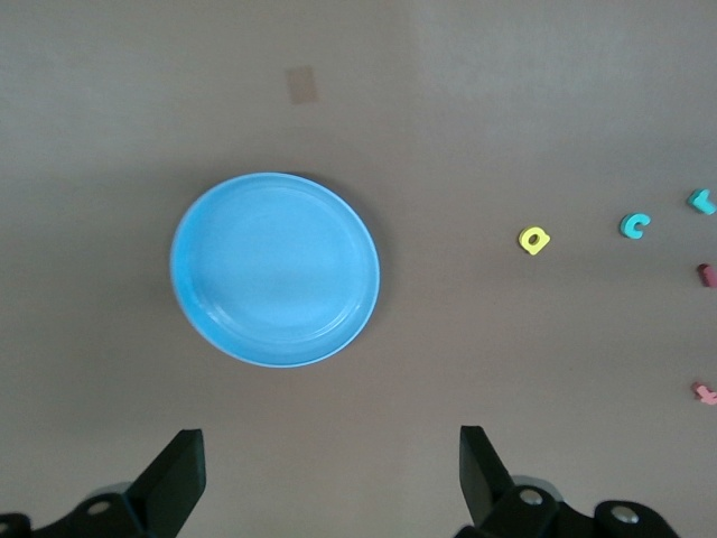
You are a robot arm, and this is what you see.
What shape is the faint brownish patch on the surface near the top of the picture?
roughly square
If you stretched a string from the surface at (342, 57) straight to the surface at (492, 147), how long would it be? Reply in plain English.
roughly 0.157 m
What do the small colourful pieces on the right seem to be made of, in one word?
plastic
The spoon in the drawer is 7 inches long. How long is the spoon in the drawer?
The spoon in the drawer is 7 inches long.
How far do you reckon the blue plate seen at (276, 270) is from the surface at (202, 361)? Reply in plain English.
Estimated: 0.138 m.
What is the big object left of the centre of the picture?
a blue plate
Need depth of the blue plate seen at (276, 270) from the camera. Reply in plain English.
Somewhere near 0.432 m.
